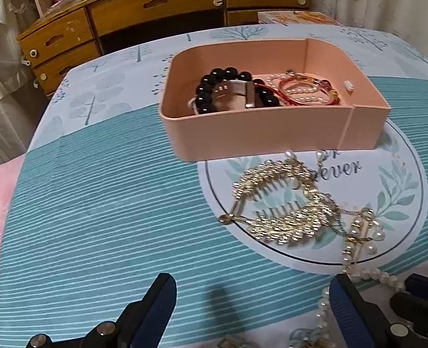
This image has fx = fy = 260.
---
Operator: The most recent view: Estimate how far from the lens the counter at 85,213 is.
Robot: 19.5 cm.
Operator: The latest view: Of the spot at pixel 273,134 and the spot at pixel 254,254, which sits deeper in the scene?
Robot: The spot at pixel 273,134.
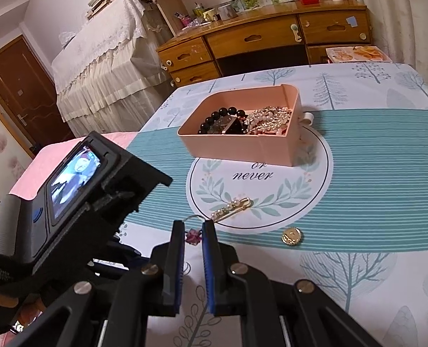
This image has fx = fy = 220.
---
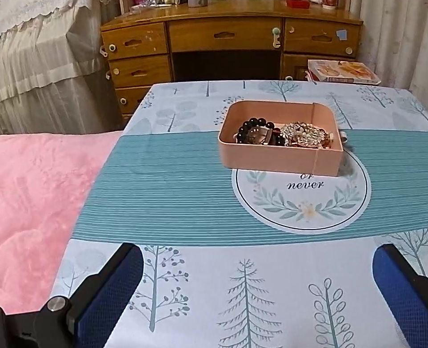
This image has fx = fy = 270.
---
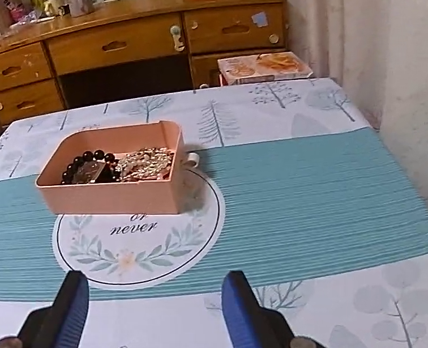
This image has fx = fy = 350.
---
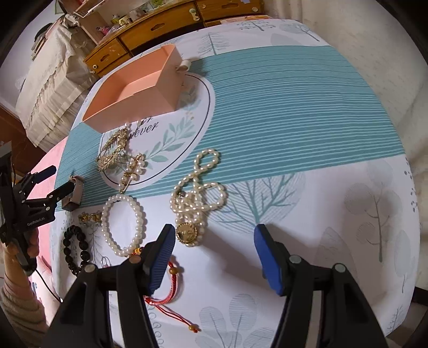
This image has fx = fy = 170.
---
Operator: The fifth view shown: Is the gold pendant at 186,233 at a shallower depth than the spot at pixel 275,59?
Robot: Yes.
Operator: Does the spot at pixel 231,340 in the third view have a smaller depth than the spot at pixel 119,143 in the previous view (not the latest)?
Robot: Yes.
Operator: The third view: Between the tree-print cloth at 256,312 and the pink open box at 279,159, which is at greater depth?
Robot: The pink open box.
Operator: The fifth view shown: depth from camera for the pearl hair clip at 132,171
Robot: 18.2 cm.
